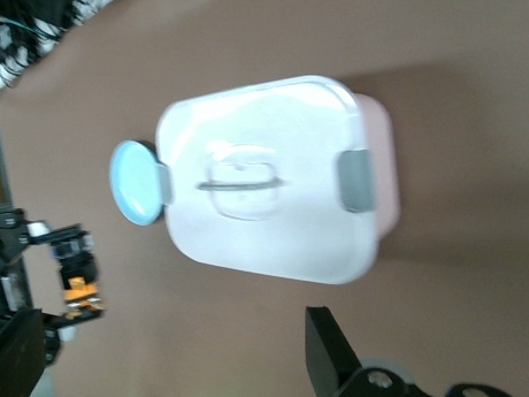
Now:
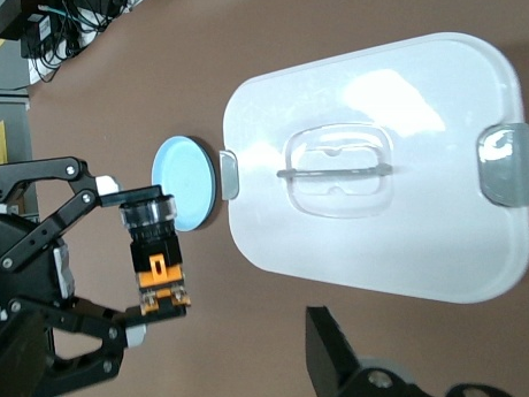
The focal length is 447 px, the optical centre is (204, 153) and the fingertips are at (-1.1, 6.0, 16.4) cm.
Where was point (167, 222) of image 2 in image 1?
[83, 253]
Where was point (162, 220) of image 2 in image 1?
[80, 252]
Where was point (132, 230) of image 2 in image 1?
[61, 260]
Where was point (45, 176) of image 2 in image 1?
out of view
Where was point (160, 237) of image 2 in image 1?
[79, 264]
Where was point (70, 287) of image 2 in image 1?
[19, 302]
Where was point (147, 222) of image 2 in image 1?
[70, 254]
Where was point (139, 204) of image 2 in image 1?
[64, 241]
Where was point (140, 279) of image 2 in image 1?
[66, 294]
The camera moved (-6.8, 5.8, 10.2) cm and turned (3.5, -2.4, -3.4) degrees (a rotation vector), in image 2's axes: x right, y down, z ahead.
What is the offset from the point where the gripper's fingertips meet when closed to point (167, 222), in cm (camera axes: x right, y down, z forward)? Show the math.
In image 1: (83, 253)
Lens distortion: small
Without the rotation = (83, 253) rotated by (-3.5, 2.4, 3.4) degrees = (95, 274)
Parallax in x = 95 - 167 = -72 px
Pixels from centre = 95 - 204 = -109 px
Depth = (focal length * move right - pixels from centre * move ahead) / parallax = (447 * (-6.8) - (-109) * 10.2) / (-72) = (-3039.6 - (-1111.8)) / (-72) = -1927.8 / (-72) = 26.8 cm
Right of the camera = (x - centre x) * depth / focal length = (167 - 204) * 26.8 / 447 = -2.2 cm
Down from the camera = (y - centre y) * depth / focal length = (222 - 153) * 26.8 / 447 = 4.1 cm
Offset = (right, down, depth) - fingertips = (-2.2, 4.1, 26.8) - (-1.1, 6.0, 16.4) = (-1.1, -1.9, 10.4) cm
Would closing now pinch that exact spot? no
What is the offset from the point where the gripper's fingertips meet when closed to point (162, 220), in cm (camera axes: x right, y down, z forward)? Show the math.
In image 1: (80, 252)
Lens distortion: small
Without the rotation = (80, 252) rotated by (-3.5, 2.4, 3.4) degrees = (92, 273)
Parallax in x = 92 - 162 = -70 px
Pixels from centre = 92 - 204 = -112 px
Depth = (focal length * move right - pixels from centre * move ahead) / parallax = (447 * (-6.8) - (-112) * 10.2) / (-70) = (-3039.6 - (-1142.4)) / (-70) = -1897.2 / (-70) = 27.1 cm
Right of the camera = (x - centre x) * depth / focal length = (162 - 204) * 27.1 / 447 = -2.5 cm
Down from the camera = (y - centre y) * depth / focal length = (220 - 153) * 27.1 / 447 = 4.1 cm
Offset = (right, down, depth) - fingertips = (-2.5, 4.1, 27.1) - (-1.1, 6.0, 16.4) = (-1.4, -1.9, 10.7) cm
Would closing now pinch that exact spot? no
